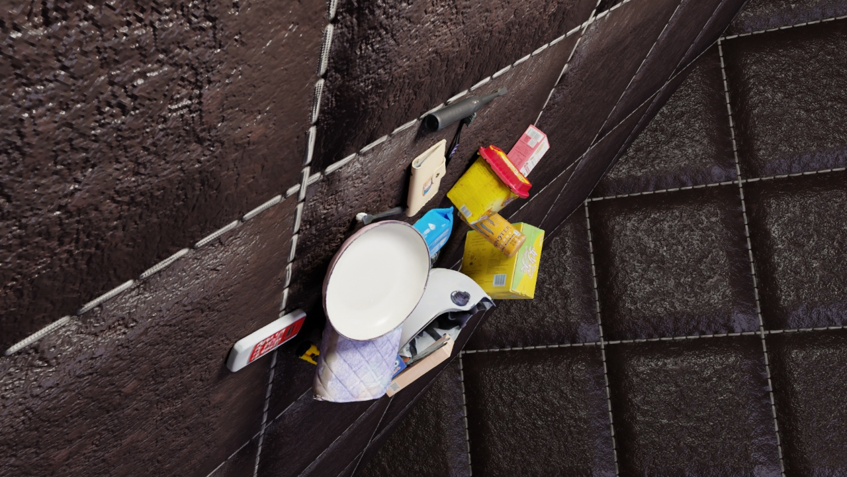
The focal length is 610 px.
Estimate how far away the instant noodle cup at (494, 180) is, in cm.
113.1
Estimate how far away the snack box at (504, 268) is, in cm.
138.1
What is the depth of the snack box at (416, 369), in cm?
124.0
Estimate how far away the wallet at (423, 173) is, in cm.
94.8
